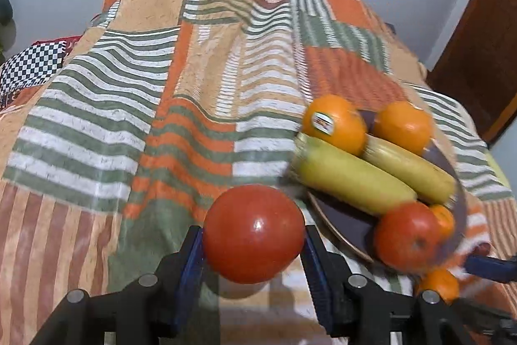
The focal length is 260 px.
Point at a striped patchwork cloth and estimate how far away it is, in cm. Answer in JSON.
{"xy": [183, 94], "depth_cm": 22.6}
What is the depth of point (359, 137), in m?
0.201
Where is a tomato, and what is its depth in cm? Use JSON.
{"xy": [252, 226], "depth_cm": 9.5}
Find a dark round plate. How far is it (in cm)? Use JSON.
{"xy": [351, 224], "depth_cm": 18.6}
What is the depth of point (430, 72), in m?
1.758
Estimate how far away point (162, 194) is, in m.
0.156
